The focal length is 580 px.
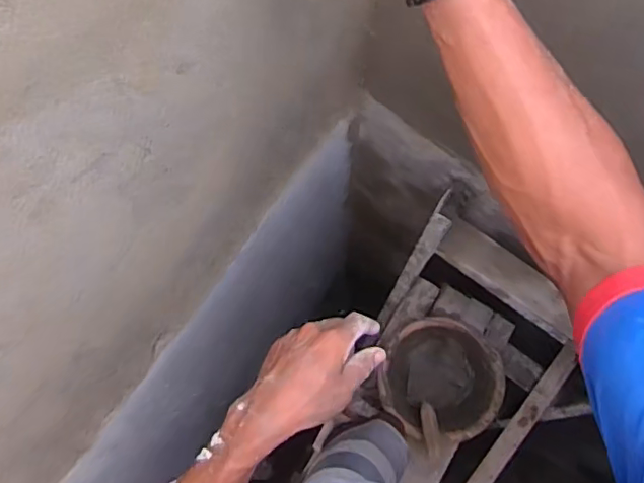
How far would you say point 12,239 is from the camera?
40.3 centimetres

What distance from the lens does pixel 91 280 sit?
0.543 metres

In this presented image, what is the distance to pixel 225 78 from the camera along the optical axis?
528 mm

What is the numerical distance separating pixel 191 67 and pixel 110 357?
0.419 metres

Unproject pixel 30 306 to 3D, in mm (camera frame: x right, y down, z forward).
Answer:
(-240, 54, 482)

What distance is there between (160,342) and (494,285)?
60.7 cm

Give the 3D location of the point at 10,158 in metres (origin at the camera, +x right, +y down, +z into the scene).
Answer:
(-0.189, -0.050, 0.355)

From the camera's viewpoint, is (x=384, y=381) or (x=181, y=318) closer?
(x=181, y=318)

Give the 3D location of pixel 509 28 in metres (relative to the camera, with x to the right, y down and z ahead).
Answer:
(0.110, -0.125, 0.338)

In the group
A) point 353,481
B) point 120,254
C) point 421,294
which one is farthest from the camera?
point 421,294

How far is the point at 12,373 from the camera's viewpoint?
53.0 cm

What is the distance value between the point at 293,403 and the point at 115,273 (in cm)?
23.2

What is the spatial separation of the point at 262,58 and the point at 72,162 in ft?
0.769

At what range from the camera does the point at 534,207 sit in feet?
1.224

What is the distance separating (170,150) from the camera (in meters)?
0.525

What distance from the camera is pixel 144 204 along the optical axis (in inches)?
21.33

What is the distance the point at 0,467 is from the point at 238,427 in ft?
1.126

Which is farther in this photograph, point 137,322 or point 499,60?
point 137,322

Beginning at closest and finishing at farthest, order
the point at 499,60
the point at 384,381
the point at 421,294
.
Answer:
the point at 499,60 < the point at 384,381 < the point at 421,294

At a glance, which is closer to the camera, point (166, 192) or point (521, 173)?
point (521, 173)

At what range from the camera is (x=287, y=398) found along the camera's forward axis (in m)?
0.473

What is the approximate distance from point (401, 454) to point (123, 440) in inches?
20.67

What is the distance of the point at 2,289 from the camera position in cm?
43.2
